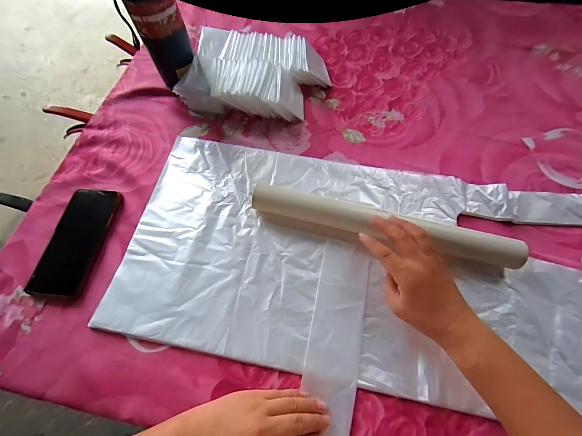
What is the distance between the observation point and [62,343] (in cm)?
32.6

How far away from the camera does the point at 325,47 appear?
53.7cm

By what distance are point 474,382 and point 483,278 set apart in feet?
0.492

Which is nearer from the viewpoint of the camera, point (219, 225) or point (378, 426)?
point (378, 426)

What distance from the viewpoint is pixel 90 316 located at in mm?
332

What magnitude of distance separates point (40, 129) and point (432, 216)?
5.208 feet

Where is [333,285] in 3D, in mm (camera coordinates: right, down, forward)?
(57, 90, 342)

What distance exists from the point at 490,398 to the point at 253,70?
0.530 m

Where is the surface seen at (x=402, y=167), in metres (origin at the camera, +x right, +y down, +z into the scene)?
(0.183, -0.083, 0.421)

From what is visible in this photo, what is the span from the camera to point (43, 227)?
389 millimetres

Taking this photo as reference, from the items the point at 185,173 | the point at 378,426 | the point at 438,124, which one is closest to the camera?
the point at 378,426

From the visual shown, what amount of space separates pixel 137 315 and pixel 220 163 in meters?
0.246

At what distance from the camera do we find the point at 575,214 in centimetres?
37.6

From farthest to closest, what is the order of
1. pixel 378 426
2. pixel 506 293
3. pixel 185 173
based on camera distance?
1. pixel 185 173
2. pixel 506 293
3. pixel 378 426

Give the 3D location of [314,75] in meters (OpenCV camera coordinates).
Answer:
(0.043, -0.258, 0.468)

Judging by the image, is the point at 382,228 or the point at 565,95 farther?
the point at 565,95

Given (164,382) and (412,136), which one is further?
(412,136)

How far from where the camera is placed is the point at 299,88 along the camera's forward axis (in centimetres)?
48.1

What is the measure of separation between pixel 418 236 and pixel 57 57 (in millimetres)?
1959

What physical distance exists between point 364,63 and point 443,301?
1.560ft

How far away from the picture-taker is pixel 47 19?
134.2cm

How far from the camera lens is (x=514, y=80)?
1.618 feet

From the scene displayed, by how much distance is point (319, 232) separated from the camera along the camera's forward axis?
37.2 centimetres
